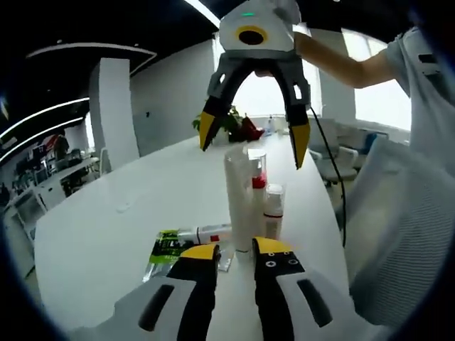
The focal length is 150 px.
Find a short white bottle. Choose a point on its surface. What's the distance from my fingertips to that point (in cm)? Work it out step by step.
Where the fingertips would meet: pixel (227, 228), depth ≈ 12.4 cm
Short white bottle: pixel (274, 207), depth ≈ 20.0 cm
Ahead = object depth - fingertip depth = 20.0 - 12.4 = 7.6 cm
Right of the fingertips ≈ 6.3 cm
Down from the fingertips ≈ 0.1 cm
Total distance = sqrt(ahead^2 + right^2 + down^2) = sqrt(7.6^2 + 6.3^2 + 0.1^2) = 9.9 cm
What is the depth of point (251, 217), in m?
0.19
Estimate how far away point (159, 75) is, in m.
2.53
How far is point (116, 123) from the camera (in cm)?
207.5
